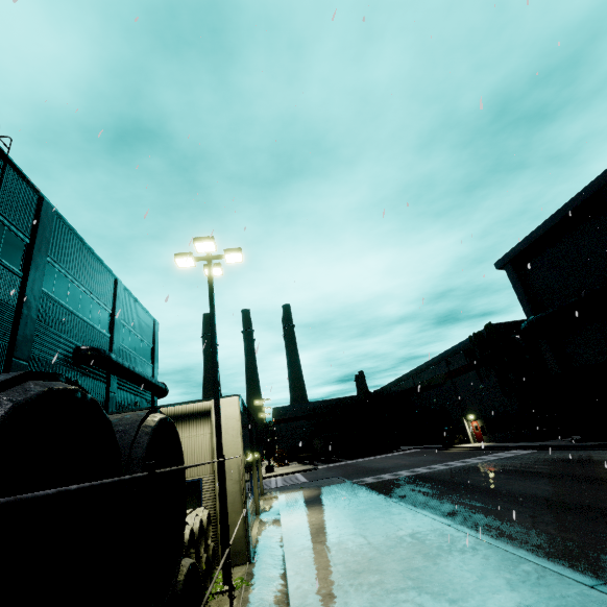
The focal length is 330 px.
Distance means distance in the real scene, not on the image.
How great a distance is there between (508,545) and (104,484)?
378 inches

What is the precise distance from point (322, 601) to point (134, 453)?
6124 millimetres

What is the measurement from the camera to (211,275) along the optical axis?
12063mm

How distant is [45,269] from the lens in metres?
14.6

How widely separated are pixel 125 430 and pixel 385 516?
488 inches

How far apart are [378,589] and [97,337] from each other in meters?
18.5

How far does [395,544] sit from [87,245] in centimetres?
2004

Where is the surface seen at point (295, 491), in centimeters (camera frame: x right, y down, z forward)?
(-56, 1319, 2359)

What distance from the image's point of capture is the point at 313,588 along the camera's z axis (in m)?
7.47

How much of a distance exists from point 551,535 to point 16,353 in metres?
18.1

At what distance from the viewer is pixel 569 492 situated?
1281 centimetres

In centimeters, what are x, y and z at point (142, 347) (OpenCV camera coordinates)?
(-1286, 354, 2654)

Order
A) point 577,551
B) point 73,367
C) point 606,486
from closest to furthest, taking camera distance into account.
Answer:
1. point 577,551
2. point 606,486
3. point 73,367

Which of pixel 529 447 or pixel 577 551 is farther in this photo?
pixel 529 447

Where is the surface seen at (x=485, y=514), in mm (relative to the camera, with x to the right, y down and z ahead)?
(6341, 7366, 11820)

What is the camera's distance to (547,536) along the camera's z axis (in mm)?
8981

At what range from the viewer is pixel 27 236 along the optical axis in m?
14.0

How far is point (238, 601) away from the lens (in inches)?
309

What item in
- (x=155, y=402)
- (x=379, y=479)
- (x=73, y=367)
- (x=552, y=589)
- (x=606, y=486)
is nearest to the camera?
(x=552, y=589)

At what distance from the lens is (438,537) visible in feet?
30.9

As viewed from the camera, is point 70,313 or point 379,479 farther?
point 379,479

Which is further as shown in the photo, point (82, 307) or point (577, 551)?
point (82, 307)

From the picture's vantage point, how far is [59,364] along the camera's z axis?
15318 mm
